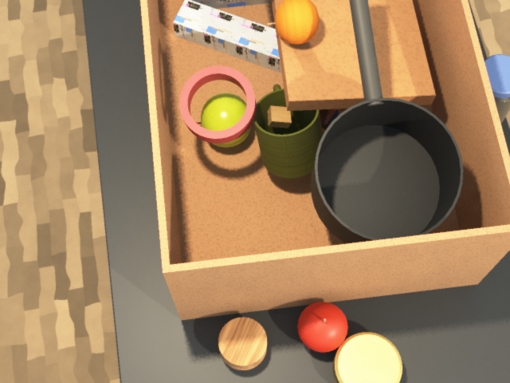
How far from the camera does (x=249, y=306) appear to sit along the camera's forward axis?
1035 mm

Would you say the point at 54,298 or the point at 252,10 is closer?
the point at 252,10

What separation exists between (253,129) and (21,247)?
2.865ft

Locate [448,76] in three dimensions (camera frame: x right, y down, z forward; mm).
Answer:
(259, -153, 1076)

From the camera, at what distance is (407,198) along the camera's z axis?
1.003m

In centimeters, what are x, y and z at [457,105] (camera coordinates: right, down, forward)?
(26.5, -11.2, 104.9)

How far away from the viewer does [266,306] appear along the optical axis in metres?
1.049

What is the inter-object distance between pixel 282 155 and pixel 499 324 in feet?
1.187

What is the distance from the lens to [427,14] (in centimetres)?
114.1

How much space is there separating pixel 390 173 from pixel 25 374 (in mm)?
1053

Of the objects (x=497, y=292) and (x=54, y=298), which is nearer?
(x=497, y=292)

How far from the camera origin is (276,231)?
3.620 feet

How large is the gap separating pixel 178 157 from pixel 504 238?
0.472m

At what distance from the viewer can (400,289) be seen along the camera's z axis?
1.051m

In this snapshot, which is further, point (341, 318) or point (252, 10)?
point (252, 10)

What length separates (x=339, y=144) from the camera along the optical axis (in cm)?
101.7

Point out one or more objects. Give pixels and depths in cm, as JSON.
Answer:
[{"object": "cylinder", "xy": [242, 343], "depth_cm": 101.4}]

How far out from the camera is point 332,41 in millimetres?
1054
